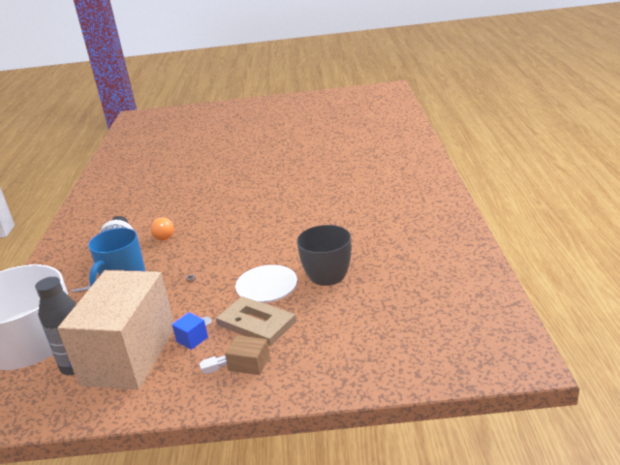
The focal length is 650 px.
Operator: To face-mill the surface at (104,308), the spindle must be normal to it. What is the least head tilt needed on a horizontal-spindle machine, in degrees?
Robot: 90 deg
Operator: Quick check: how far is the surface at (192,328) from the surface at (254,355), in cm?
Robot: 10.8 cm
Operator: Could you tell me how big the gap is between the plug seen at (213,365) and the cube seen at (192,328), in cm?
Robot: 4.2 cm
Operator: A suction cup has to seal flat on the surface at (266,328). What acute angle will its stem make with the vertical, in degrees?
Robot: 0 deg
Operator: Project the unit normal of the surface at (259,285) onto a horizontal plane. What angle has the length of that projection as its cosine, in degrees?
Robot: 90 deg
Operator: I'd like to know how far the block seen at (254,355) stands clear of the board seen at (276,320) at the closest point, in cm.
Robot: 2.0 cm
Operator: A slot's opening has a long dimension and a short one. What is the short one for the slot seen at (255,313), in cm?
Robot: 1.6 cm
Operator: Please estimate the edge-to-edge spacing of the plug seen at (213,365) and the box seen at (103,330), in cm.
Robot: 6.7 cm
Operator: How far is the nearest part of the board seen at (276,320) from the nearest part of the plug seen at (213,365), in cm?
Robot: 5.0 cm
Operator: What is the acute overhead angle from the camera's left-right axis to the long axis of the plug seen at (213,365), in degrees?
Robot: 21 deg
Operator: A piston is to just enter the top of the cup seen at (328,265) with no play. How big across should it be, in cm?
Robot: 7.8 cm
